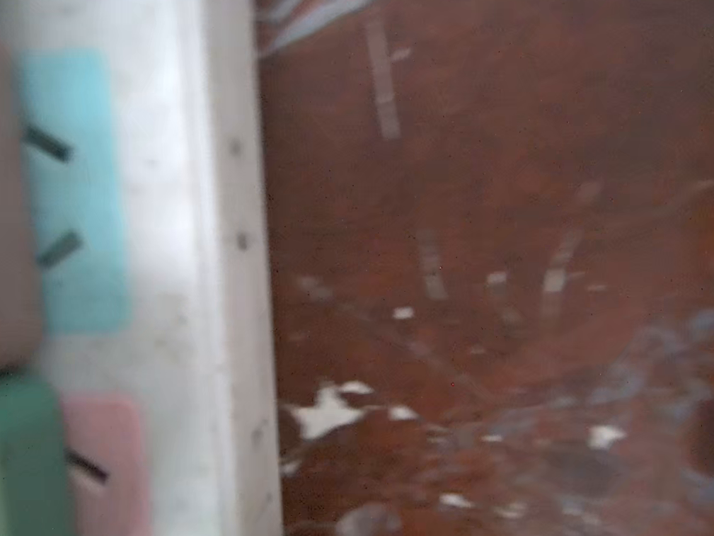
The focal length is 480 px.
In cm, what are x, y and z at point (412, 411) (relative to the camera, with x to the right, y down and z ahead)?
(1.0, 2.6, 9.1)

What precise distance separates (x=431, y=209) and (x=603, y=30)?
0.038m

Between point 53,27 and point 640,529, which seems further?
point 640,529

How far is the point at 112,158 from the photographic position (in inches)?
2.70

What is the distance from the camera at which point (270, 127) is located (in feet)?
0.296

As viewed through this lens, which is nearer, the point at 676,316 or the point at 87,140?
the point at 87,140

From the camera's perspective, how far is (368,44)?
3.50 inches

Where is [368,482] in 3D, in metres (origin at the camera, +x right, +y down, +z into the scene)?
(0.002, 0.040, 0.092)

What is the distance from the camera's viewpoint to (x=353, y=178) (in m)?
0.090

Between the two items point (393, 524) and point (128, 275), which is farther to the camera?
point (393, 524)

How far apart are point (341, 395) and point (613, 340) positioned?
5.0cm

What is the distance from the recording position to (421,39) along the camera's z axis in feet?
0.291

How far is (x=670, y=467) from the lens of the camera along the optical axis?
3.53 inches

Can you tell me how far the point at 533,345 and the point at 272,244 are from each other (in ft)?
0.169

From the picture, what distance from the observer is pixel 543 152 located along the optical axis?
3.49 inches

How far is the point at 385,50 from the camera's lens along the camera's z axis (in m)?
0.089

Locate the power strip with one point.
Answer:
[199, 258]
